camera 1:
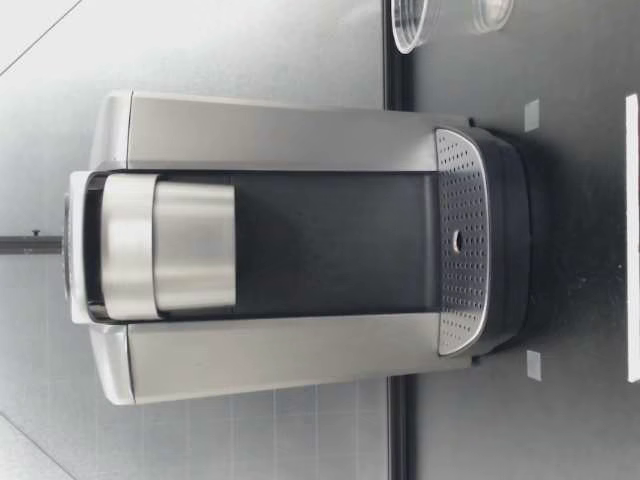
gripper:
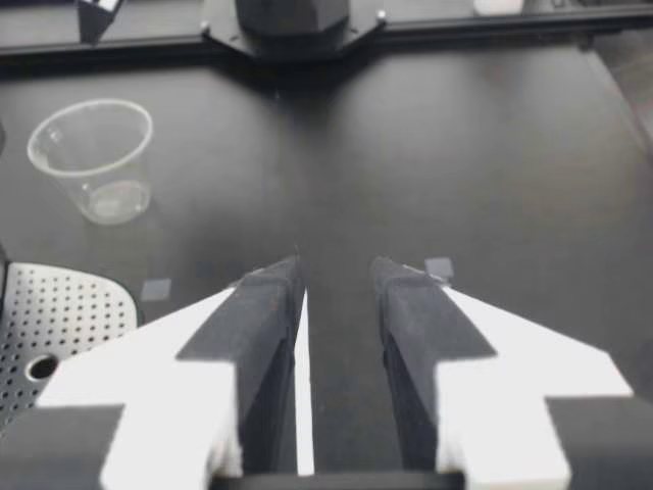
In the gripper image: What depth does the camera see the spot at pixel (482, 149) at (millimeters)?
566 millimetres
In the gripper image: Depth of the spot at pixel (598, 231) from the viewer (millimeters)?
500 millimetres
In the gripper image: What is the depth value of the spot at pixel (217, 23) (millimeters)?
666 millimetres
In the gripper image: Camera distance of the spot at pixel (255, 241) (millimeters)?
501 millimetres
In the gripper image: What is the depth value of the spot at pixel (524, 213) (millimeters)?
514 millimetres
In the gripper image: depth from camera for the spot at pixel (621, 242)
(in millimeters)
492 millimetres
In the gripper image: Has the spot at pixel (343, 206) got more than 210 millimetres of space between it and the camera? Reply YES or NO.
YES
